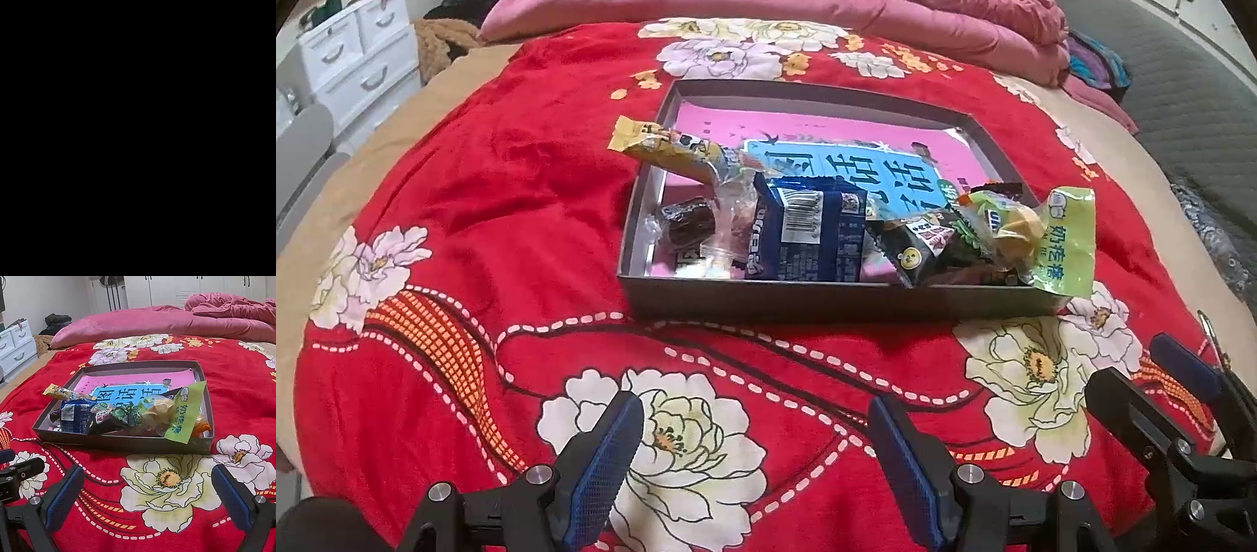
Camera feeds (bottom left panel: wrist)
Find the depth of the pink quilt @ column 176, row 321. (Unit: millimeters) 620
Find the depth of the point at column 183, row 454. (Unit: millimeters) 203
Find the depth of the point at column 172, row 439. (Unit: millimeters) 179
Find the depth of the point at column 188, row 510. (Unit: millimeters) 142
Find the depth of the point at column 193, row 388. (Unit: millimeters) 181
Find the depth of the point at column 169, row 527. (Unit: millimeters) 132
